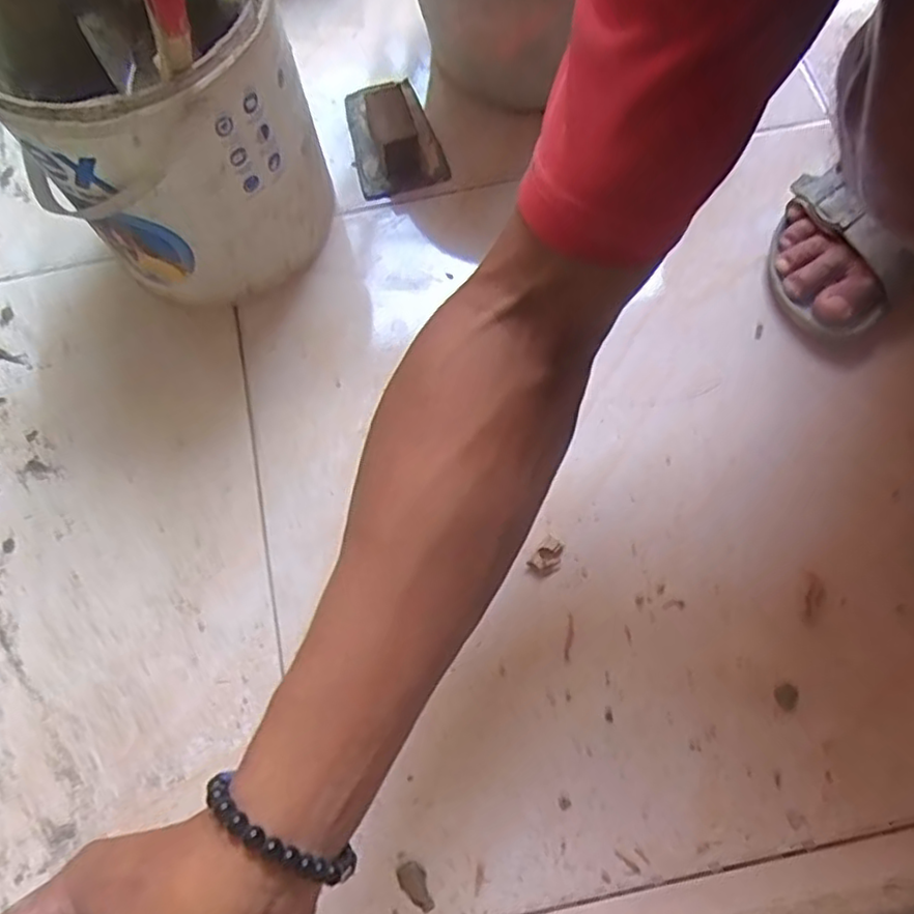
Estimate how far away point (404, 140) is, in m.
0.538
